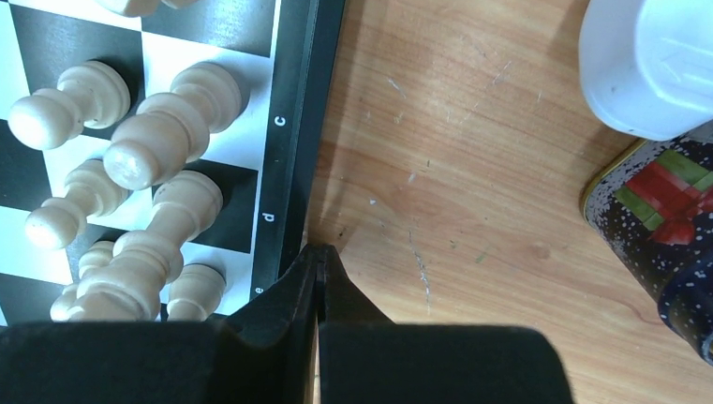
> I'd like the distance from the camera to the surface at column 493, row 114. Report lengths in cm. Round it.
It's 12 cm away.
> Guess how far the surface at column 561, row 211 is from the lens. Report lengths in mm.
It's 138 mm away.
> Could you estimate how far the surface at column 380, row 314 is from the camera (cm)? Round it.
About 8 cm from the camera.
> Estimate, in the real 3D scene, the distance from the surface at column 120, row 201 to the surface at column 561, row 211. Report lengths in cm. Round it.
Approximately 14 cm.
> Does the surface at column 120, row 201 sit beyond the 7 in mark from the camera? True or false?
false
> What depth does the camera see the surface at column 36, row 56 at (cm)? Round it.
Maybe 11 cm.
